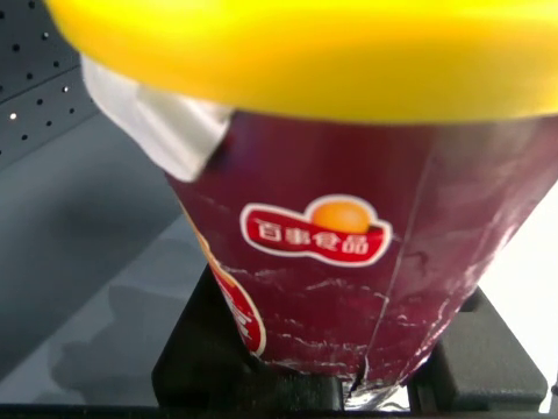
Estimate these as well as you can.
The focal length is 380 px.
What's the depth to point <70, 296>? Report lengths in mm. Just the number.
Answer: 268
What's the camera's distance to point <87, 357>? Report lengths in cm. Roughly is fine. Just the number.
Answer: 24
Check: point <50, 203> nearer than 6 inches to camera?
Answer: No
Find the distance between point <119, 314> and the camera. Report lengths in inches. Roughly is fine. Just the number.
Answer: 10
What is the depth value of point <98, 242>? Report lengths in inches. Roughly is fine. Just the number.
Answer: 12
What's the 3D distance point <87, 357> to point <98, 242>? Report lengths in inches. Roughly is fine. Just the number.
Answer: 4
